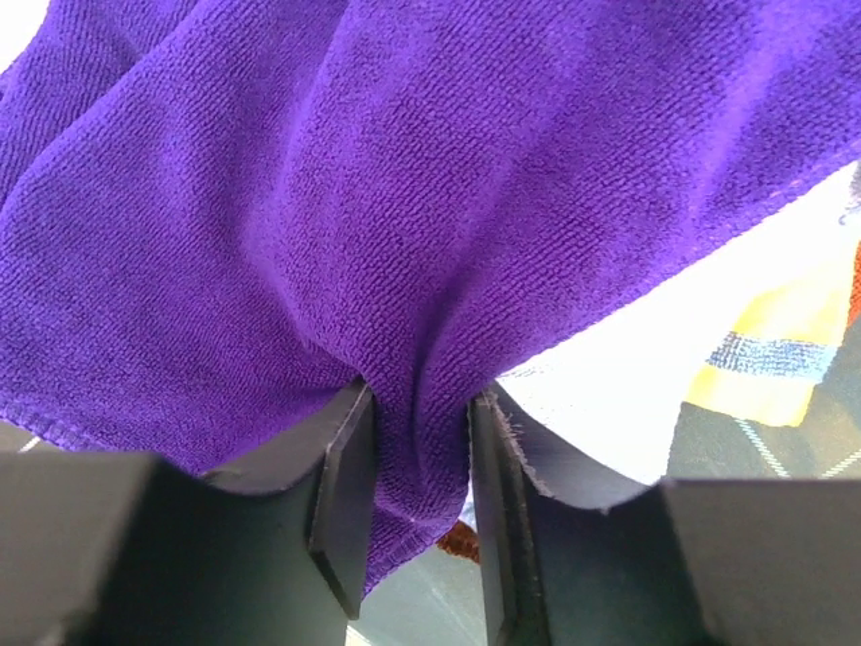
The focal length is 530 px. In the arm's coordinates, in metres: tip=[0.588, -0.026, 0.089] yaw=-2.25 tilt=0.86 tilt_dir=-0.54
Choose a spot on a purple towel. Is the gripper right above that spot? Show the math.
Purple towel: pixel (271, 201)
Where the gripper would land: (422, 386)
Gap right in the picture ≈ -0.037 m
Gap up in the picture ≈ 0.049 m
Picture right, in the arm's axes = (cos(yaw), sin(yaw)) = (cos(-2.25), sin(-2.25)) = (-0.628, -0.778)
Picture up, in the arm's axes = (-sin(yaw), cos(yaw)) = (0.778, -0.628)
Move = gap right × picture right + gap up × picture up = -0.037 × (-0.628, -0.778) + 0.049 × (0.778, -0.628) = (0.061, -0.002) m
Goal = tip + move = (0.588, -0.026) + (0.061, -0.002) = (0.649, -0.028) m
Length of the move = √(0.061² + (-0.002)²) = 0.061 m
Lined up (within 0.02 m)? 0.061 ≥ 0.02, so no
